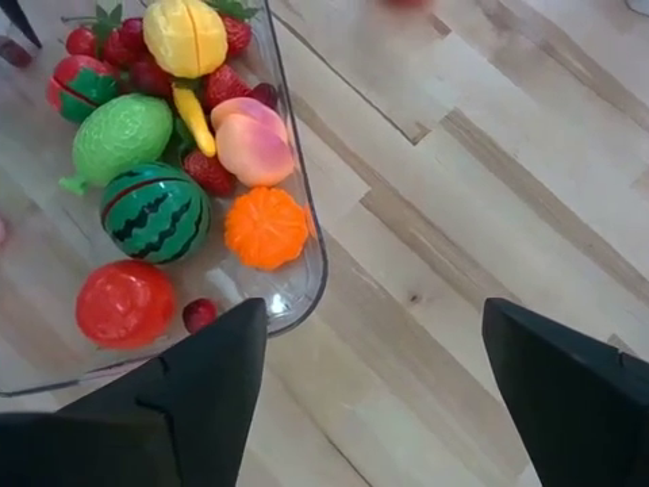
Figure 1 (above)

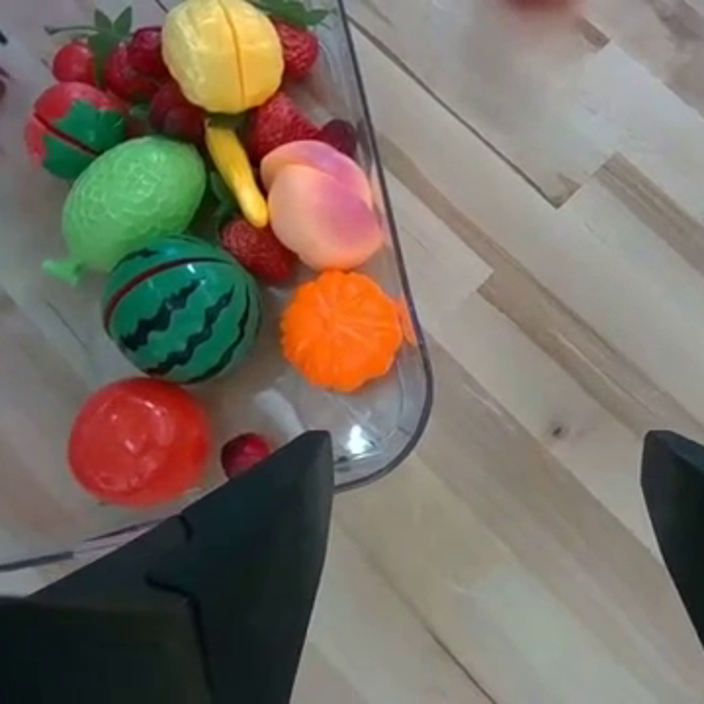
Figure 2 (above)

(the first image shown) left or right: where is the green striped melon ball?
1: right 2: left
2
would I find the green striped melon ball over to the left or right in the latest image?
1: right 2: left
2
